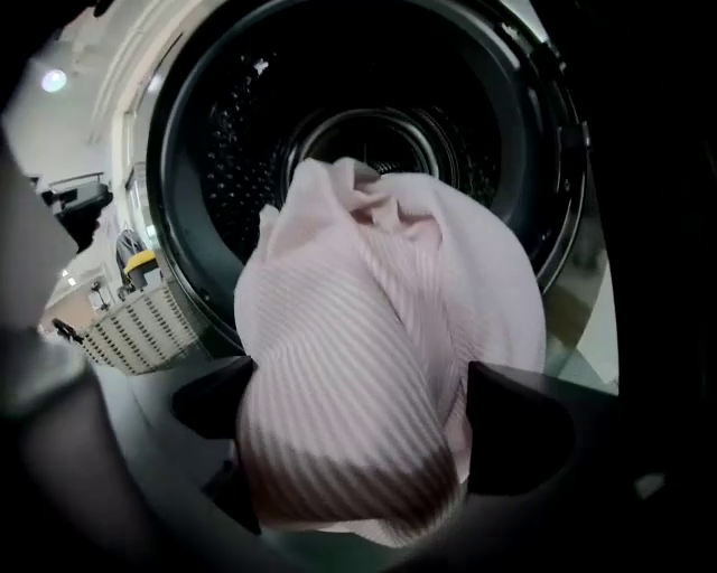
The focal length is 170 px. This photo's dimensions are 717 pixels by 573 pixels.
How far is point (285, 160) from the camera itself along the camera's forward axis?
447mm

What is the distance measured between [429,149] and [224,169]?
537 mm

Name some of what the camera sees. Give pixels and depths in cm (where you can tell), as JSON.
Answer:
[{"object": "drum", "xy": [370, 124], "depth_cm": 40.0}, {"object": "pink striped cloth", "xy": [381, 281]}]

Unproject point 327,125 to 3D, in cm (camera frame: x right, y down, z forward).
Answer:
(-7.9, -46.9, 40.5)

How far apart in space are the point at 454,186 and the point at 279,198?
53.9 cm

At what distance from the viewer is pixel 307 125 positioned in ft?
1.303

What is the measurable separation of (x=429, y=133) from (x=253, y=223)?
550mm

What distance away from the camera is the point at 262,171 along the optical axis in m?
0.413

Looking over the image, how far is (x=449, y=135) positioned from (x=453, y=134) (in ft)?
0.033

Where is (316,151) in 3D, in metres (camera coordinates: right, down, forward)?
(-0.118, -0.408, 0.455)

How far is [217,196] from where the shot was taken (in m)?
0.287

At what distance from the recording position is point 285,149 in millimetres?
427

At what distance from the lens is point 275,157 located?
0.428 metres

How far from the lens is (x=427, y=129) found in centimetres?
36.1

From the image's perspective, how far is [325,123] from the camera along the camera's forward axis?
399 mm
